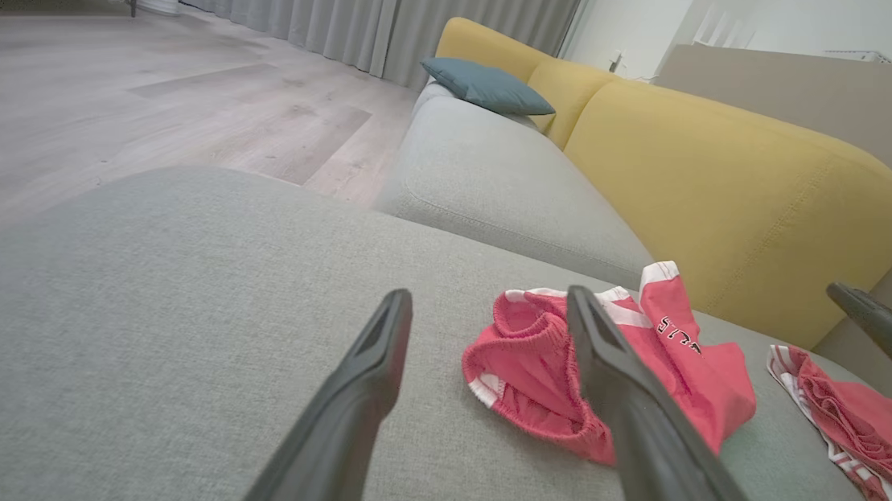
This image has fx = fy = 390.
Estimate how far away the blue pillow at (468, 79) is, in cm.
175.4
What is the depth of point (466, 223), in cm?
63.6
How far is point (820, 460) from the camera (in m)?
0.336
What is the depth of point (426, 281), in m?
0.350
